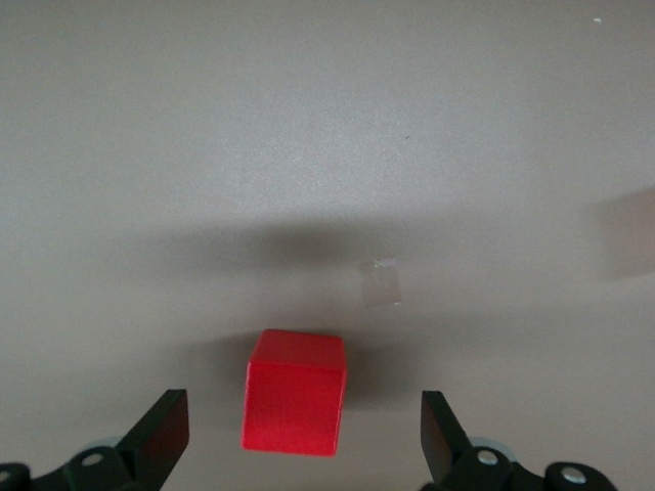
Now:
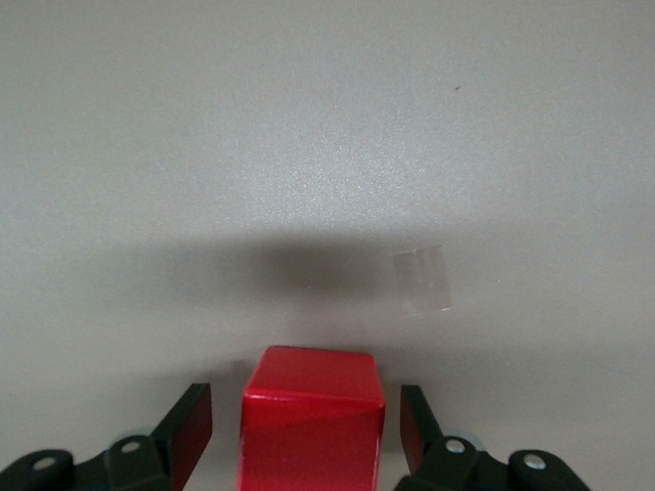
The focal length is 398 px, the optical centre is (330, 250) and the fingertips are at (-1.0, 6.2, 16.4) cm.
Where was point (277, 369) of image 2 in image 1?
[272, 347]
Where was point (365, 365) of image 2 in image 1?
[336, 345]
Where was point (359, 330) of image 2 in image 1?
[332, 319]
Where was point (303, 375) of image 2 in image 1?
[290, 352]
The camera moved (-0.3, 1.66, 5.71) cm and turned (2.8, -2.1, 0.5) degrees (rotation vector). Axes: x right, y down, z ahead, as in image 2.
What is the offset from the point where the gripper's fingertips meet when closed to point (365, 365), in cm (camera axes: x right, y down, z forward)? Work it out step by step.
In image 1: (336, 345)
Lens distortion: small, but there's too little parallax to triangulate reliably
Estimated depth ≈ 16.8 cm
Right of the camera = (x - centre x) × depth / focal length = (365 - 330) × 16.8 / 398 = 1.5 cm
Down from the camera = (y - centre y) × depth / focal length = (365 - 250) × 16.8 / 398 = 4.9 cm
From the fingertips = (right, down, depth) - fingertips = (1.5, 4.9, 16.8) - (-1.0, 6.2, 16.4) = (2.5, -1.3, 0.4) cm
If I closed now, would that point be between the fingertips? maybe
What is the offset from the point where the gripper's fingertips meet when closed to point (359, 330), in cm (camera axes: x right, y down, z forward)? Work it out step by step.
In image 1: (332, 319)
Lens distortion: small
Corrected for the turn = (332, 319) rotated by (-2.8, 2.1, -0.5) degrees = (347, 339)
Parallax in x = 347 - 359 = -12 px
Pixels from centre = 347 - 330 = 17 px
Depth = (focal length × move right - pixels from centre × move ahead) / parallax = (398 × (-0.3) - 17 × 5.71) / (-12) = (-119.4 - 97.07) / (-12) = -216.47 / (-12) = 18.0 cm
Right of the camera = (x - centre x) × depth / focal length = (359 - 330) × 18.0 / 398 = 1.3 cm
Down from the camera = (y - centre y) × depth / focal length = (330 - 250) × 18.0 / 398 = 3.6 cm
From the fingertips = (right, down, depth) - fingertips = (1.3, 3.6, 18.0) - (-1.0, 6.2, 16.4) = (2.3, -2.6, 1.6) cm
If I closed now, would that point be between the fingertips? no
